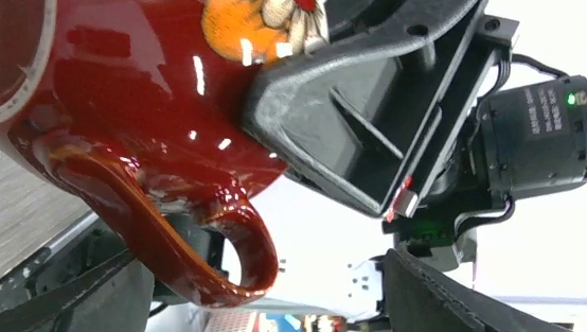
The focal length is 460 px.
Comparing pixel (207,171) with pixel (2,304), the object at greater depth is pixel (2,304).
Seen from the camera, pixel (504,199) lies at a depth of eleven inches.
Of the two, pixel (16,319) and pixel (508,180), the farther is pixel (508,180).
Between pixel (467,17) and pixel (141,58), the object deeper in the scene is pixel (467,17).
